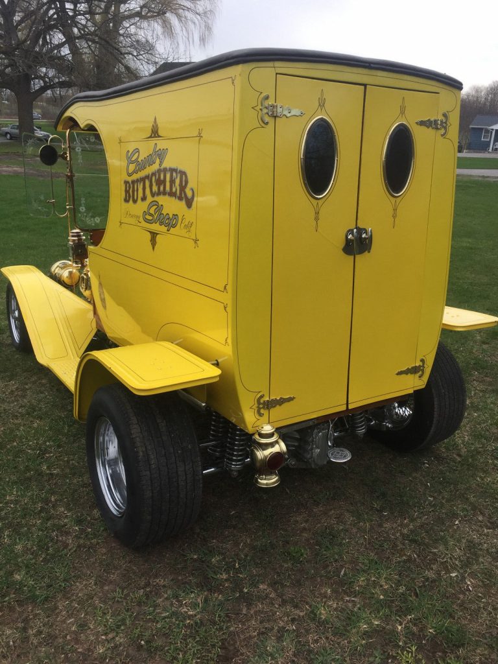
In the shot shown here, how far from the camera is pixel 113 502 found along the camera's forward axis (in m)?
2.88

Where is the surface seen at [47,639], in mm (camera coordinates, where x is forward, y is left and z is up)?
(2266, 854, -1302)

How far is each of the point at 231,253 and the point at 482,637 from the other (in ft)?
6.52

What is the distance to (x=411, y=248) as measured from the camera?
282 centimetres

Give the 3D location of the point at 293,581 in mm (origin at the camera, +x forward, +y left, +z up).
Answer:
(2598, -216, -1215)

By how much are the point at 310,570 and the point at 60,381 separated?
2971 mm

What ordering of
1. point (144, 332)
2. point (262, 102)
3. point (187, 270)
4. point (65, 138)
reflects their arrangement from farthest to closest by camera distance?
point (65, 138) > point (144, 332) > point (187, 270) > point (262, 102)

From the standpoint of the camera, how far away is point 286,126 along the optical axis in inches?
89.7

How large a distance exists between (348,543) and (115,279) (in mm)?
2240

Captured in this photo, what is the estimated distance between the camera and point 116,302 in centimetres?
377

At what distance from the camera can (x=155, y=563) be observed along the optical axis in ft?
8.84

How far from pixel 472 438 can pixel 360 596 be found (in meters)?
1.86

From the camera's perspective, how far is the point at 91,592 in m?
2.50

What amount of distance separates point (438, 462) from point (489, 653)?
4.85 ft

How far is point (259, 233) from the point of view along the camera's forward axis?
233cm

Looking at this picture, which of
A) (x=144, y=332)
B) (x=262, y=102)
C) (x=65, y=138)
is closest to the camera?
(x=262, y=102)

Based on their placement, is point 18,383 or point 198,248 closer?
point 198,248

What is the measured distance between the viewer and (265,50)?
2.13 meters

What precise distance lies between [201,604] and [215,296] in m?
1.42

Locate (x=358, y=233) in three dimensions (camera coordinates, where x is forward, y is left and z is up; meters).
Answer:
(2.61, -0.54, 0.48)

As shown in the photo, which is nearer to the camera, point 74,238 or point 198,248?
point 198,248

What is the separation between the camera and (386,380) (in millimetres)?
2998

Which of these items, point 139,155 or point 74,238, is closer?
point 139,155
